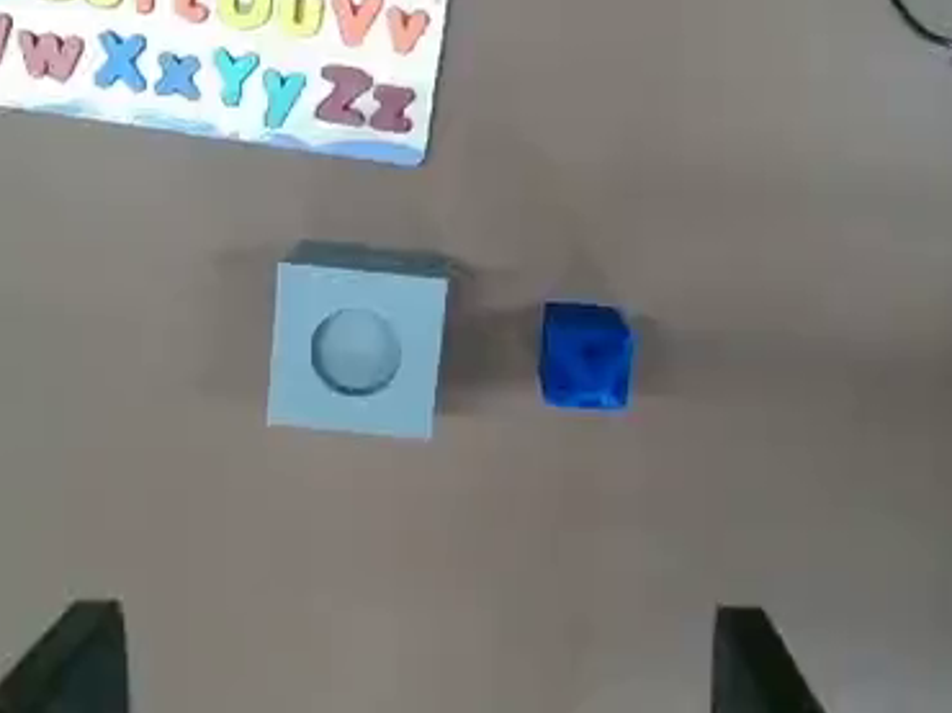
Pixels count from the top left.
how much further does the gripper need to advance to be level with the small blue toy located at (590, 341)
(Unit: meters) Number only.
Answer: 0.394
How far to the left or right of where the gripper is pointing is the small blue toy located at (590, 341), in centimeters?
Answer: 6.3 to the right
